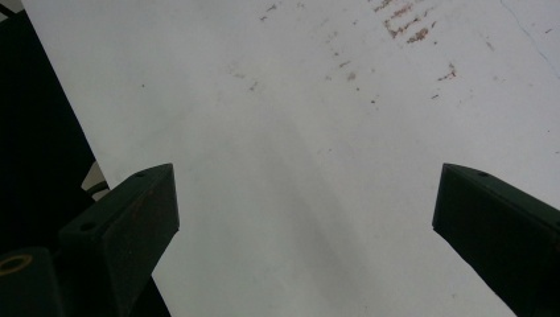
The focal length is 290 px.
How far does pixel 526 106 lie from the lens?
188 millimetres

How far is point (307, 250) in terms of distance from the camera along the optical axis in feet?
0.613

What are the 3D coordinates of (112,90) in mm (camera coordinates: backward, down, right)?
(-208, -49, -121)

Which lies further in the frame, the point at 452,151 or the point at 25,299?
the point at 452,151

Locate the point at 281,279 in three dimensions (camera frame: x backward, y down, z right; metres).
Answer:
(-0.186, 0.079, 0.002)

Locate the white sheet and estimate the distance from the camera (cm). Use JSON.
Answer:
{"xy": [297, 132], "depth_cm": 19.6}

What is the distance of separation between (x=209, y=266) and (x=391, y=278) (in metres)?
0.118

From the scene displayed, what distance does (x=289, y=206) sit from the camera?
191mm

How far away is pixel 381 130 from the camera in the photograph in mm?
192

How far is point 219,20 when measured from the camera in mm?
208

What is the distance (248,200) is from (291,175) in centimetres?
3.3

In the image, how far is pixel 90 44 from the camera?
0.699 feet

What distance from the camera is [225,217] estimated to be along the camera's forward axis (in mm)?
193

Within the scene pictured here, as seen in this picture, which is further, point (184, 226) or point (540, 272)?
point (184, 226)

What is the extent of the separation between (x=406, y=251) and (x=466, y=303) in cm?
4.7

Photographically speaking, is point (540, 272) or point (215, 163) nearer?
point (540, 272)

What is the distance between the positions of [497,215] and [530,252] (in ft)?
0.035

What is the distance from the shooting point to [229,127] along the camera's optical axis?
199 mm
